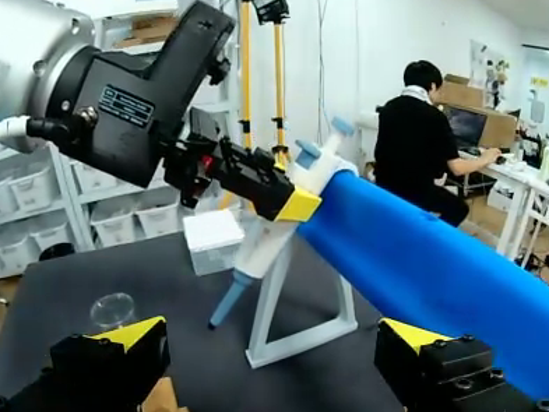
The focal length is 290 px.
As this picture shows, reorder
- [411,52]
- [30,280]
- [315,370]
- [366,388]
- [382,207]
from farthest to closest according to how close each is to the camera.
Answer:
[411,52] > [30,280] > [315,370] > [366,388] > [382,207]

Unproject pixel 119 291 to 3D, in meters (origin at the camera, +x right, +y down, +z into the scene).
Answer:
(-0.294, 0.158, 0.486)

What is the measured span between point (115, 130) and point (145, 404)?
240 mm

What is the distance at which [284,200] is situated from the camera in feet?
0.619

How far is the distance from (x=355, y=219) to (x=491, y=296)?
109mm

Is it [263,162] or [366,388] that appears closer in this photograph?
[263,162]

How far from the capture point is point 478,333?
4.22 inches

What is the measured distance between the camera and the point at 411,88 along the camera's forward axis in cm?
129.8

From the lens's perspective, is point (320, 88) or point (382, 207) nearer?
point (382, 207)

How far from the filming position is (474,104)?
2.808 metres

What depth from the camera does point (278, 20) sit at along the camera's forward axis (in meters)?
1.651

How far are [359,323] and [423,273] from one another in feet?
0.998

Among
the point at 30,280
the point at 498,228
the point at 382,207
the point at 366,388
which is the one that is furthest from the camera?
the point at 498,228

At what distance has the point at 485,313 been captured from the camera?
107mm

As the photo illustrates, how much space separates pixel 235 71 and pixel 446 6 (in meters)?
2.897

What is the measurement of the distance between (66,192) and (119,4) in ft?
4.614

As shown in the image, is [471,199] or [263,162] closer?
[263,162]

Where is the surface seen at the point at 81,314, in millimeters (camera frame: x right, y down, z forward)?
(-346, 191, 420)

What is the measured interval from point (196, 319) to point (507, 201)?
316.0 centimetres

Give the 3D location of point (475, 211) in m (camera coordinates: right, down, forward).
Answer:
(1.954, 0.033, 2.389)

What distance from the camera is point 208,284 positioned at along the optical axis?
0.512 metres

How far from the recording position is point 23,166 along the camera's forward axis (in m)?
1.497

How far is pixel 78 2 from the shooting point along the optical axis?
1425 millimetres
